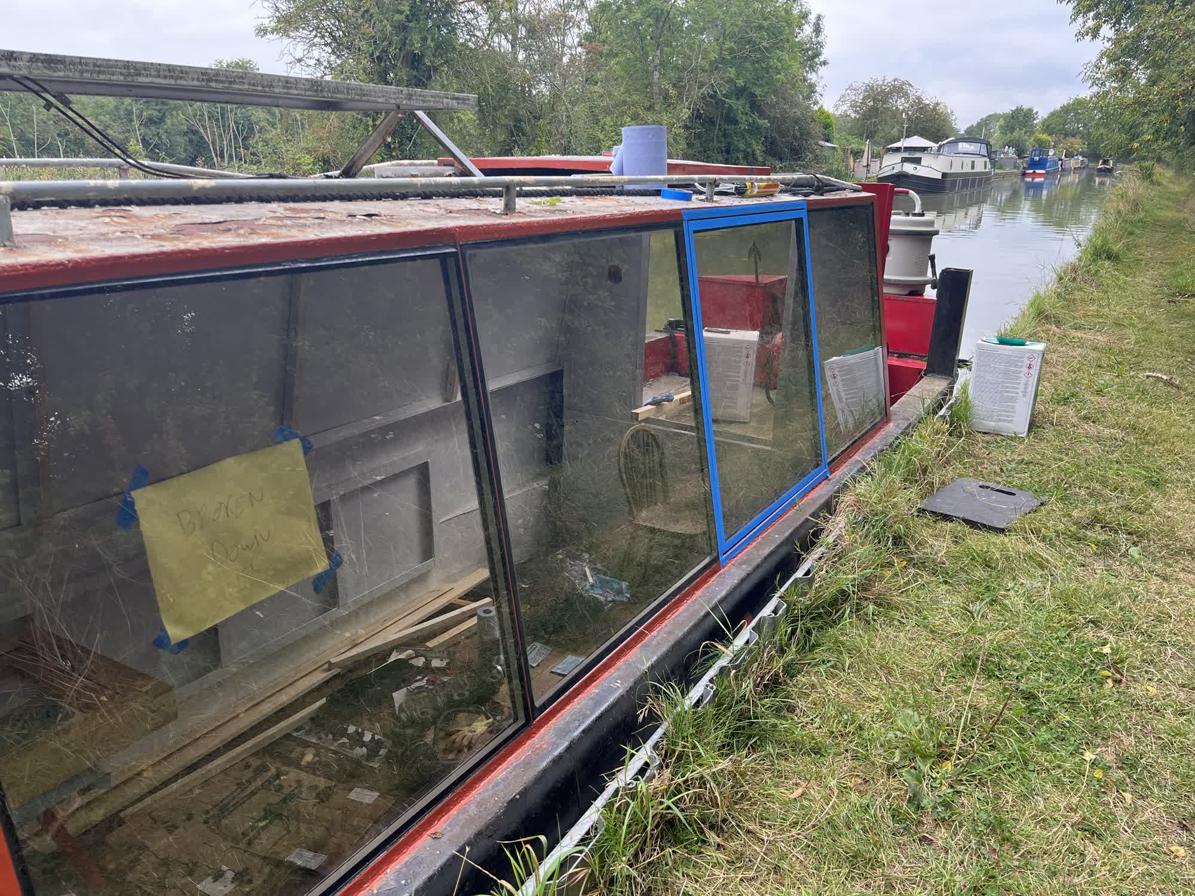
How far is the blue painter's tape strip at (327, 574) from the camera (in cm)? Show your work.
Endpoints: (341, 553), (313, 592)
Actual size ~ 11.0 cm
Apparent size = sqrt((341 - 313)**2 + (592 - 553)**2) = 48 px
Focal length ~ 800 px
Distance = focal length * actual size / apparent size = 800 * 11.0 / 48 = 183.3 cm
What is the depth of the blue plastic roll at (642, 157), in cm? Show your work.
Endpoints: (639, 125), (639, 189)
Actual size ~ 26.3 cm
Apparent size = 189 - 125 = 64 px
Distance = focal length * actual size / apparent size = 800 * 26.3 / 64 = 328.8 cm
